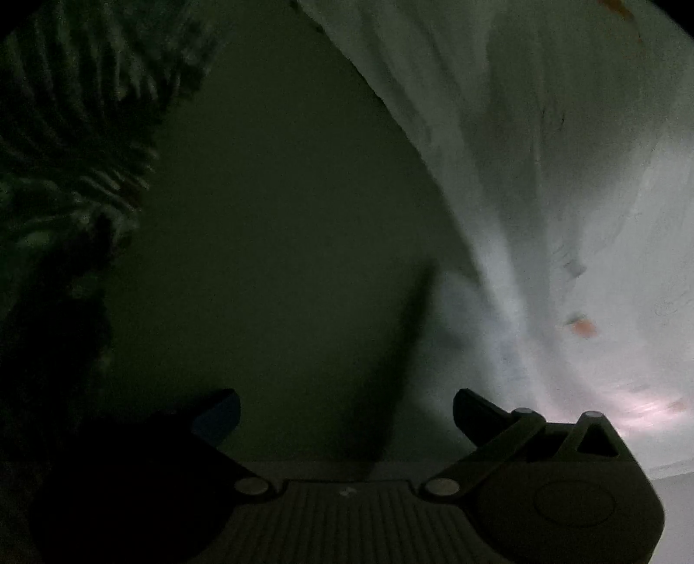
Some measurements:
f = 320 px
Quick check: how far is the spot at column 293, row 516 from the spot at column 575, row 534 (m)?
0.054 m.
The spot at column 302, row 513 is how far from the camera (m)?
0.054 m.
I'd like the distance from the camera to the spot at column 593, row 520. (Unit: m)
0.040 m.
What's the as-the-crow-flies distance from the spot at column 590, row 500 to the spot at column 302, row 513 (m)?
0.059 m.
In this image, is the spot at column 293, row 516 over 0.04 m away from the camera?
Yes.
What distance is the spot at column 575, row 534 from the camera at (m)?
0.039 m.
